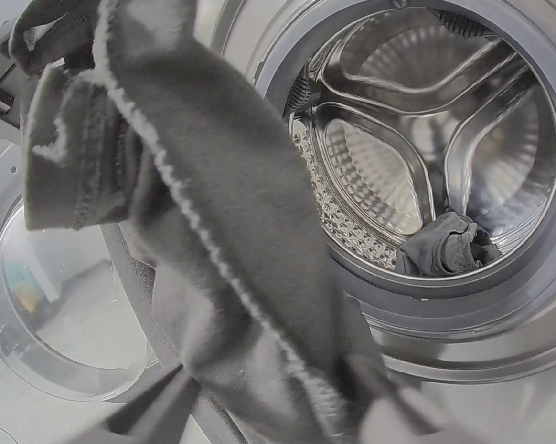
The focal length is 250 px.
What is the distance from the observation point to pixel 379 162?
0.47 m

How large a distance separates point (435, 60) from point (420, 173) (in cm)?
19.8

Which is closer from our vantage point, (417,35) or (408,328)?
(408,328)

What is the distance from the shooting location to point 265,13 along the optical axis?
187mm

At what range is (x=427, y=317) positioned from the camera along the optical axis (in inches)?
8.86

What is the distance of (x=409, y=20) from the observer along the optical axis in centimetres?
30.7

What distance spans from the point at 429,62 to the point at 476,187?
0.23 m

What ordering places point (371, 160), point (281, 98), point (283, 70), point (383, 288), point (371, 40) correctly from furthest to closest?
1. point (371, 160)
2. point (371, 40)
3. point (383, 288)
4. point (281, 98)
5. point (283, 70)

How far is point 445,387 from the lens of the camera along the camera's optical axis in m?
0.22

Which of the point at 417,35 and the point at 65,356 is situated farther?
the point at 417,35

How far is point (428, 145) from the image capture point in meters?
0.39

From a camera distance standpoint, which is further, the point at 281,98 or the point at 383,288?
the point at 383,288

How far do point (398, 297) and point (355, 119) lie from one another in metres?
0.35

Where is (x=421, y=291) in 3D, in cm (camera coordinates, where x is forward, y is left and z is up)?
(27.5, -17.6, -8.4)

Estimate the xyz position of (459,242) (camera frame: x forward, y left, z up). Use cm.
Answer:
(26.9, -22.5, -2.4)

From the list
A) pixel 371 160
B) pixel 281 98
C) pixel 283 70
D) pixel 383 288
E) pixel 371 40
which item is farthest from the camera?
pixel 371 160

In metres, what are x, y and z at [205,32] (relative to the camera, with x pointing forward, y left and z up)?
(0.227, 0.078, 0.209)

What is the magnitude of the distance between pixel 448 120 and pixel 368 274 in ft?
0.94

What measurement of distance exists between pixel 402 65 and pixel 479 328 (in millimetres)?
409

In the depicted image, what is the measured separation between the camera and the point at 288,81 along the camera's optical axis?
0.23 m

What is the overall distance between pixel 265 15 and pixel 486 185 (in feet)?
1.37

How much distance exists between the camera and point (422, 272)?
0.948 ft

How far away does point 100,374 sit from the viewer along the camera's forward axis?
293 mm
